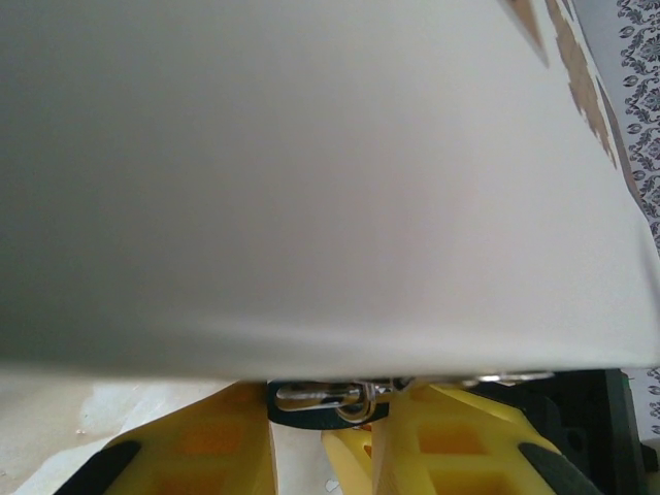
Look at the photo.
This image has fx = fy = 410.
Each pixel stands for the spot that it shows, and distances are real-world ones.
Q: From pixel 252,387, how far is pixel 55,456? Roughly is fine.
A: Approx. 7 centimeters.
Q: Nearer to camera: pixel 252,387, or pixel 638,47?
A: Pixel 252,387.
Q: Let me know the depth of pixel 237,418. Roughly is fine.
A: Approx. 7 centimeters.
Q: Pixel 449,403 and pixel 339,446: distance? Roughly is fine.
A: Approx. 6 centimeters.
Q: Which has the larger distance to the camera, pixel 524,388 or pixel 55,456?
A: Pixel 524,388.
